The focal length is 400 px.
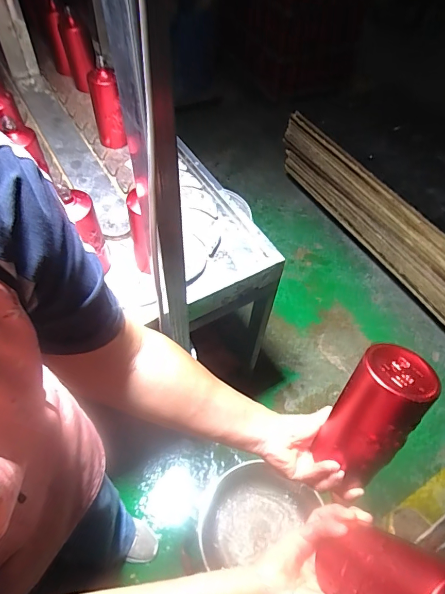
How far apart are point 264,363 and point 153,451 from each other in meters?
0.505

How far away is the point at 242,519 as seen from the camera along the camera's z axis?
112.5cm

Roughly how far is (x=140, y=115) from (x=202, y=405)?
312 mm

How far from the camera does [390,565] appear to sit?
12.66 inches

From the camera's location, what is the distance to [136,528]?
116.0 cm

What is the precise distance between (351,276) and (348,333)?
0.252 m

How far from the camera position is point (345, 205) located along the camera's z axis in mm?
1677

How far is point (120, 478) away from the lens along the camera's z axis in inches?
47.53

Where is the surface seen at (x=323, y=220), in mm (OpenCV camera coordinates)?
(473, -358, 1890)

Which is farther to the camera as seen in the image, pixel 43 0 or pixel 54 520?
pixel 43 0

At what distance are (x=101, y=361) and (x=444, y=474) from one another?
1.359m

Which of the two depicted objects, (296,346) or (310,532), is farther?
(296,346)

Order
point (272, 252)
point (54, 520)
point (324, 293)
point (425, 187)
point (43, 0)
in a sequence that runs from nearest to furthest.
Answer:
point (54, 520) → point (272, 252) → point (43, 0) → point (425, 187) → point (324, 293)

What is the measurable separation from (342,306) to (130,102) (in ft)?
4.572

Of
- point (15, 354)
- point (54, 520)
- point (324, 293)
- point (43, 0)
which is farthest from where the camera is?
point (324, 293)

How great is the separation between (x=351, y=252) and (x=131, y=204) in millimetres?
1270

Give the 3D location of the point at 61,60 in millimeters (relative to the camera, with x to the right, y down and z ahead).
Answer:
(-478, -701, 1200)

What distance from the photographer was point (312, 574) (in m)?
0.414

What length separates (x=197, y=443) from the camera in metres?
1.327

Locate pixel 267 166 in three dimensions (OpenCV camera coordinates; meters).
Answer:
(0.221, -0.644, 2.003)

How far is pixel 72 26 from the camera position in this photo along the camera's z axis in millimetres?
1084

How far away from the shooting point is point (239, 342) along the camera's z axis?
1566 mm

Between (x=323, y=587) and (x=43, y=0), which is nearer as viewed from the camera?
(x=323, y=587)
